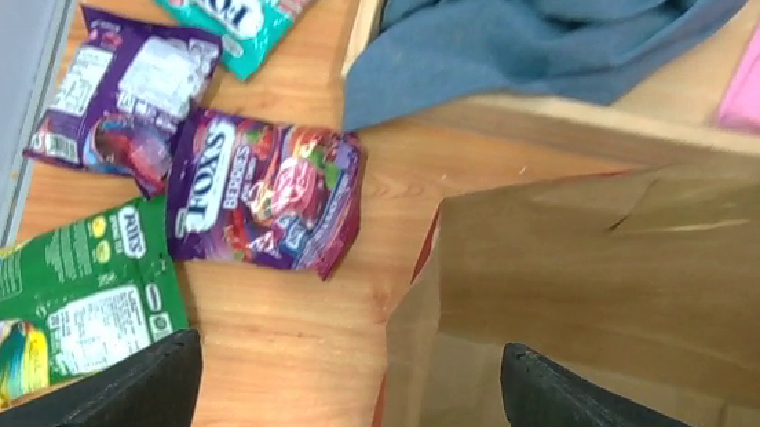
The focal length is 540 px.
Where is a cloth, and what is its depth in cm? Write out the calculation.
Pixel: (567, 22)
Endpoints: (376, 39), (745, 1)
Span in pixels = √((745 − 376)² + (39 − 1)²) = 371 px
Real span ≈ 26.9 cm
Depth = focal length × real span ÷ span in pixels = 540 × 26.9 ÷ 371 = 39.2 cm
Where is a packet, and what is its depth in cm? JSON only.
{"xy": [77, 298], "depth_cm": 42.3}
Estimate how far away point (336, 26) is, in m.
0.479
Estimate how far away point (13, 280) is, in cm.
42.9
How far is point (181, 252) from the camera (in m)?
0.440
